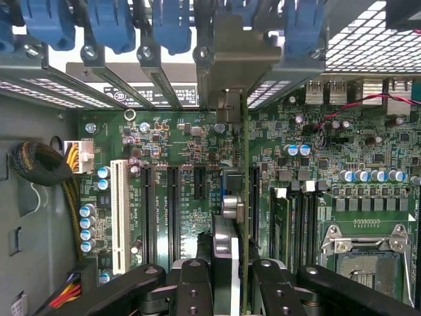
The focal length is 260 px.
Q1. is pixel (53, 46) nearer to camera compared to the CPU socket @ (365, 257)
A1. yes

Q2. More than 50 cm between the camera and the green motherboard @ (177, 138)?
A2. no

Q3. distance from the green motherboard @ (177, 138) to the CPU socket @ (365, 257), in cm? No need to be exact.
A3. 18 cm

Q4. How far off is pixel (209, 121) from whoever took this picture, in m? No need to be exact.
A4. 0.20 m

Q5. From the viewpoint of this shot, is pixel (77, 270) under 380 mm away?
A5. yes

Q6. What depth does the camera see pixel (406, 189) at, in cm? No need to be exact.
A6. 21 cm

